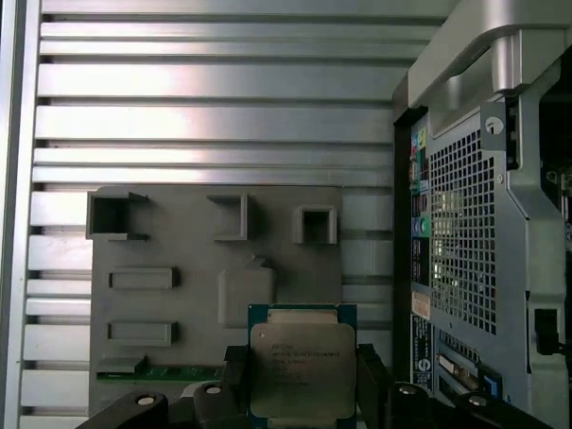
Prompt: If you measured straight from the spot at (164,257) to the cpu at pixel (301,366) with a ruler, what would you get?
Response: 0.211 m

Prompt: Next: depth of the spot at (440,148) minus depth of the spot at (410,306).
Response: -0.052 m

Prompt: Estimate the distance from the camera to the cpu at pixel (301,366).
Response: 0.151 m

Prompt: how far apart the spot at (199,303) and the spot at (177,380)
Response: 0.063 m

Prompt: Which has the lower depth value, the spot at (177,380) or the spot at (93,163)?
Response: the spot at (177,380)

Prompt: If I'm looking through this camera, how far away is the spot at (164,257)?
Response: 0.327 m

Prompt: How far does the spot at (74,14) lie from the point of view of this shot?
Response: 0.347 m

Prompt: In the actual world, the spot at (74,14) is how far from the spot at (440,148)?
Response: 0.350 m

